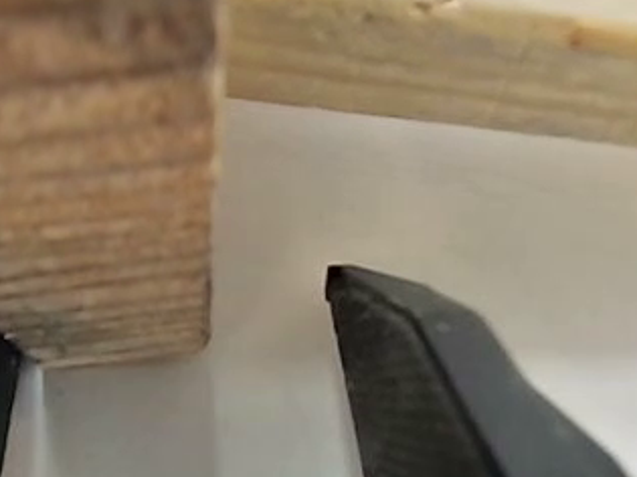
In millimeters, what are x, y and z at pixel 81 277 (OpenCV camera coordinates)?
(-25, 4, 61)

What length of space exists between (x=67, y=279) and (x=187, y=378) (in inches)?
1.44

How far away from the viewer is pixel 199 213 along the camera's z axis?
5.6 cm

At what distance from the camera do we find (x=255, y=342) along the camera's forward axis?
9.8cm

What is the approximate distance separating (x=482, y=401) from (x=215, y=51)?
0.04 m

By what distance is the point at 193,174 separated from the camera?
0.05 metres

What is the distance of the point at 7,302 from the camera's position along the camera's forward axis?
2.52 inches

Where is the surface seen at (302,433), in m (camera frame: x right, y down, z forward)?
(-0.003, 0.030, 0.095)

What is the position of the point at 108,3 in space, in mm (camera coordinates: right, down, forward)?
(-12, -14, 34)

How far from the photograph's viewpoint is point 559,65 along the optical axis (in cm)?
10.7

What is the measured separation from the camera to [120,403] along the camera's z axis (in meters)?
0.09

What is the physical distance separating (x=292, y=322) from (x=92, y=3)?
72 mm

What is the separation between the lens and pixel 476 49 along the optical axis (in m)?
0.10

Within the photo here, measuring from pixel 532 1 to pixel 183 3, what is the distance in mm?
75

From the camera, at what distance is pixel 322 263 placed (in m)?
0.10

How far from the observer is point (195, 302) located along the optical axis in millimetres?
71

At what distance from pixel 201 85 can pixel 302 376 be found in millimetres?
65
